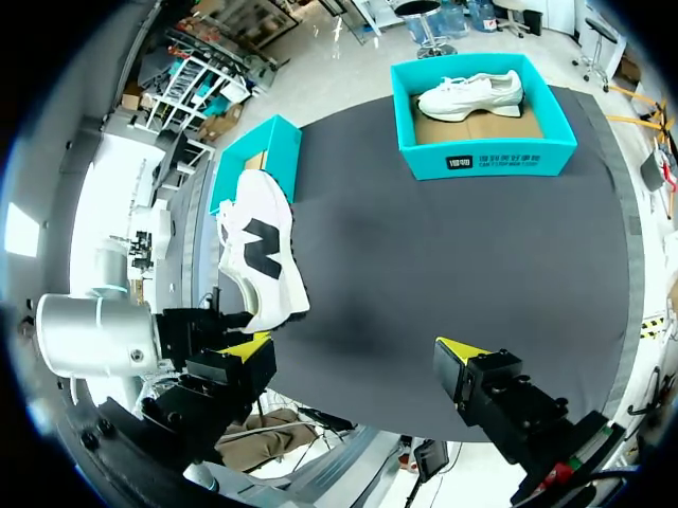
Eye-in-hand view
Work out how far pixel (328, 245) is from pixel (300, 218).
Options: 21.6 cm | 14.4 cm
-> 14.4 cm
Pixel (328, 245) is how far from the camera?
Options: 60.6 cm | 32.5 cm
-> 60.6 cm
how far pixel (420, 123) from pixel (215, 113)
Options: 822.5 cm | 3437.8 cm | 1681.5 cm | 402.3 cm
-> 402.3 cm
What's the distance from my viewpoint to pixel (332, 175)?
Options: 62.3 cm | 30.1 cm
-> 62.3 cm
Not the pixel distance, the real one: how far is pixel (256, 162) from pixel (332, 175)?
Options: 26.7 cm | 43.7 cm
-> 43.7 cm
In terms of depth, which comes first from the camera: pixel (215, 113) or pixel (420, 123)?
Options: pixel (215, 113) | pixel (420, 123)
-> pixel (420, 123)
